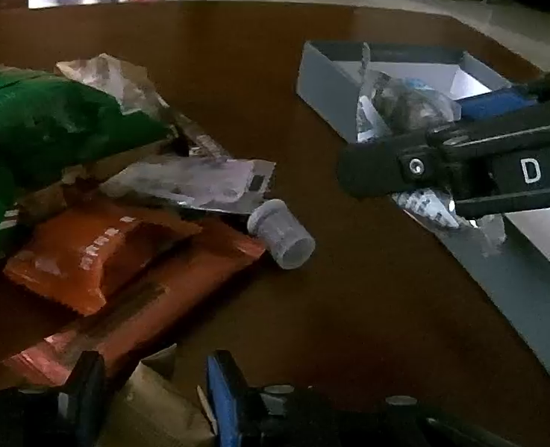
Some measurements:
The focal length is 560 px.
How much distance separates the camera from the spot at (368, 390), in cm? 21.5 cm
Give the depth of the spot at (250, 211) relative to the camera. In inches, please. 9.8 in
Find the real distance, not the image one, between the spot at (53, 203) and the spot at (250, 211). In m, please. 0.086 m
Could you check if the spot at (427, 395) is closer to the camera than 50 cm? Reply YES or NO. YES
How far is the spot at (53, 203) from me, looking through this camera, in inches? 8.8 in
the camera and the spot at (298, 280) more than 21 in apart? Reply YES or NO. NO
